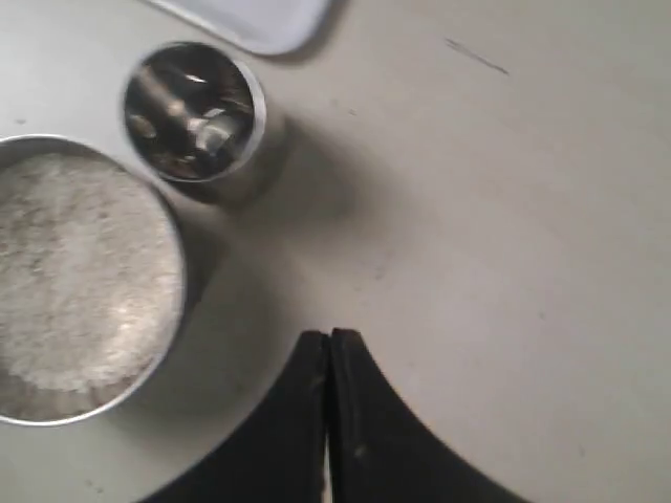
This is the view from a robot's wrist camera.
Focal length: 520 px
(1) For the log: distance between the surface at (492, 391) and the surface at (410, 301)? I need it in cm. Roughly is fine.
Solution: Approximately 7 cm
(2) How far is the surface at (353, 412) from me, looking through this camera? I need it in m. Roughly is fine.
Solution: Approximately 0.08 m
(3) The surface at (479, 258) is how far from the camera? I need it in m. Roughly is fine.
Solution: Approximately 0.30 m
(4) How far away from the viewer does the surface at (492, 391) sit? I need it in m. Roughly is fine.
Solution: Approximately 0.29 m
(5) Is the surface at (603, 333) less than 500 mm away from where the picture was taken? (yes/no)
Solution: Yes
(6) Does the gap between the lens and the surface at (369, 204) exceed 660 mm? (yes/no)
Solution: No
